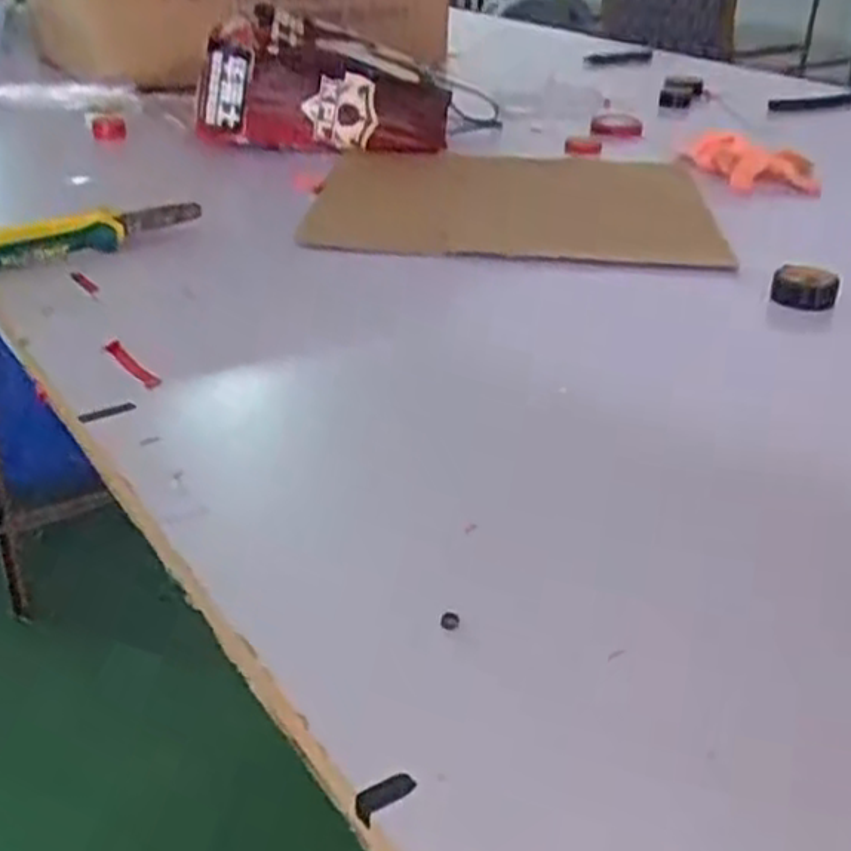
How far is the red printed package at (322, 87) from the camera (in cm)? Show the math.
Endpoints: (201, 69), (450, 103)
True size ≈ 28.5 cm
Size in the image = √((450 - 201)² + (103 - 69)²) = 251 px
Focal length ≈ 980 px
Depth = focal length × true size / size in the image = 980 × 28.5 / 251 = 111.3 cm
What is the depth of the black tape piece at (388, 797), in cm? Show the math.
Endpoints: (356, 817), (408, 774)
True size ≈ 2.4 cm
Size in the image = √((408 - 356)² + (817 - 774)²) = 67 px
Depth = focal length × true size / size in the image = 980 × 2.4 / 67 = 35.1 cm
